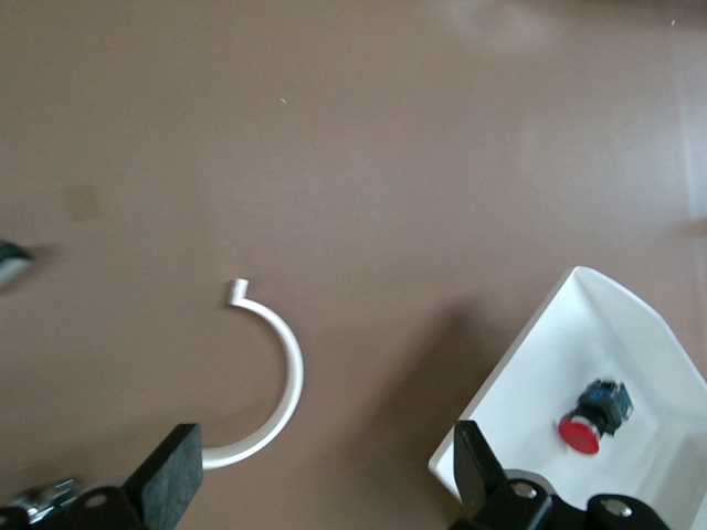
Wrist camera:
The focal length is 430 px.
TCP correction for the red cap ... 9.1 in to the right; 4.8 in down.
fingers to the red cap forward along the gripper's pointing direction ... 9.9 in.
